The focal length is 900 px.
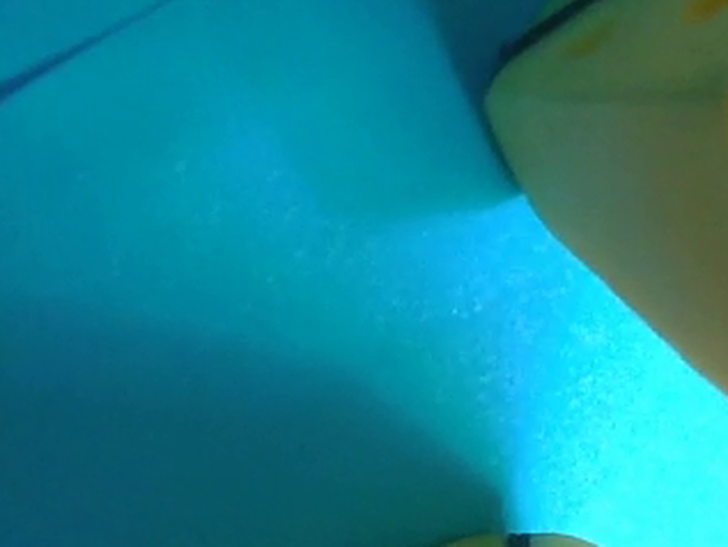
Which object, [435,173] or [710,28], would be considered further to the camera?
[435,173]

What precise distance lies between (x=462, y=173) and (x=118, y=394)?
31mm

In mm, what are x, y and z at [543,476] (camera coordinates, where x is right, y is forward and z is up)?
(18, 91, -21)

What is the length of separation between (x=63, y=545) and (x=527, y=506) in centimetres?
4.5

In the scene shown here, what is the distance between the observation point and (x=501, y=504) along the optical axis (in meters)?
0.090

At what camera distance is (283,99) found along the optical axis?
0.216ft

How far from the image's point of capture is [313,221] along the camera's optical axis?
0.230 feet

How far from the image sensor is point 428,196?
7.4 cm

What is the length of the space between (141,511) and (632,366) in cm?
5.0

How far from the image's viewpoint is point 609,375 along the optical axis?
90mm

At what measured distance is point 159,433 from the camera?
70 mm

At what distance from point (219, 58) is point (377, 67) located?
1.2 centimetres

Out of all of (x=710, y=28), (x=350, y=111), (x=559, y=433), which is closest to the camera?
(x=710, y=28)

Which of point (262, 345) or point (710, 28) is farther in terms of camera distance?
point (262, 345)

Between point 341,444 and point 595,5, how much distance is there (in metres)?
0.042

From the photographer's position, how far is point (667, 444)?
98mm

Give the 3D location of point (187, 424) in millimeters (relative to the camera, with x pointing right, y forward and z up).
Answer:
(-13, 71, -11)

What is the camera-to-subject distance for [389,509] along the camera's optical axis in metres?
0.083

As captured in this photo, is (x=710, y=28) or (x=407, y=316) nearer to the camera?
(x=710, y=28)

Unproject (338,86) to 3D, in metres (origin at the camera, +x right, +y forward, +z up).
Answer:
(-0.002, 0.067, 0.014)

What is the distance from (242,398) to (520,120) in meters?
0.030

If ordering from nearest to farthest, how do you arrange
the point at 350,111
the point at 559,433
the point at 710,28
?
the point at 710,28
the point at 350,111
the point at 559,433

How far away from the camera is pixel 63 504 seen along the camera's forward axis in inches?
2.71
